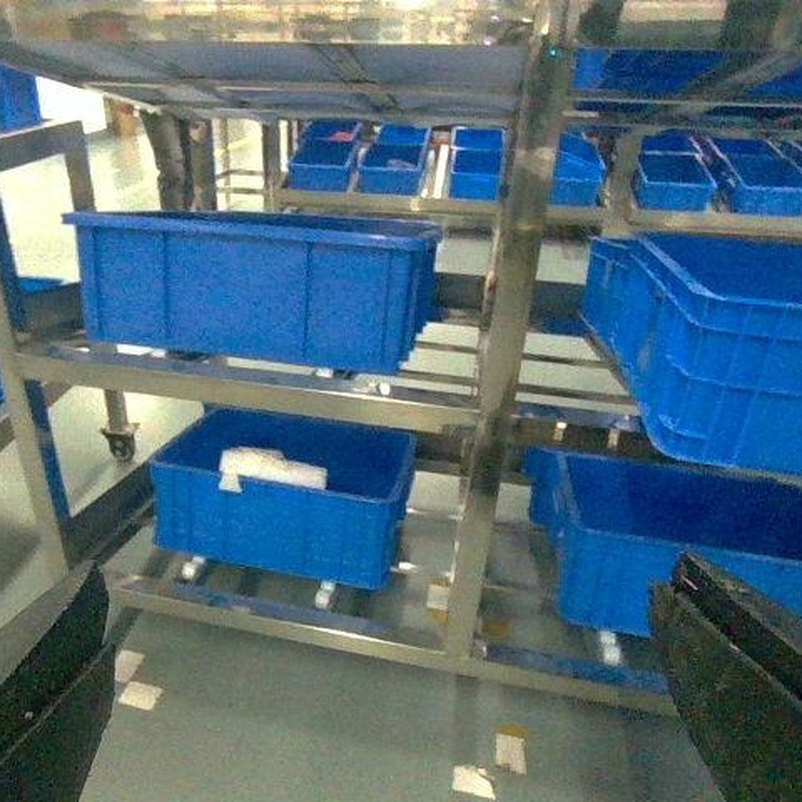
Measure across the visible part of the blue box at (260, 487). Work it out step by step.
Actual size ≈ 42.7 cm
Endpoints: (151, 468), (404, 514)
Apparent size = √((404 - 151)² + (514 - 468)²) = 257 px
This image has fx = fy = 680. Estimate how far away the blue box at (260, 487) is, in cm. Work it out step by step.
Distance = focal length · actual size / apparent size = 680 · 42.7 / 257 = 113.0 cm
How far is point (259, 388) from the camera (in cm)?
85.0
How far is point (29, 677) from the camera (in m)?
0.078
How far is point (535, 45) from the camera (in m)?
0.614
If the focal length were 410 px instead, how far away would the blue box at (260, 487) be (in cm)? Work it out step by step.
Distance = focal length · actual size / apparent size = 410 · 42.7 / 257 = 68.1 cm
